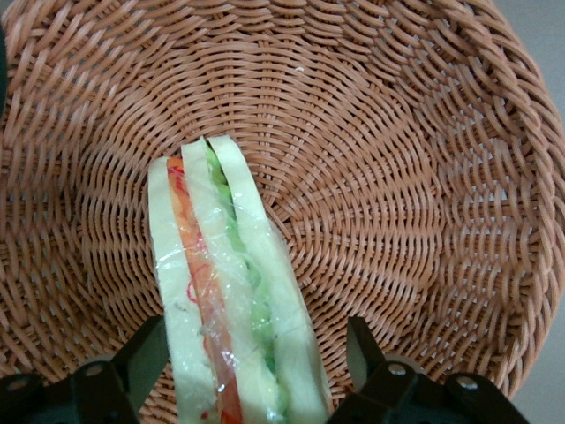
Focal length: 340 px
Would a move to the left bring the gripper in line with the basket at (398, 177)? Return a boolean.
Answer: false
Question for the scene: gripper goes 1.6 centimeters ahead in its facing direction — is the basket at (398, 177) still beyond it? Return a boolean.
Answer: true
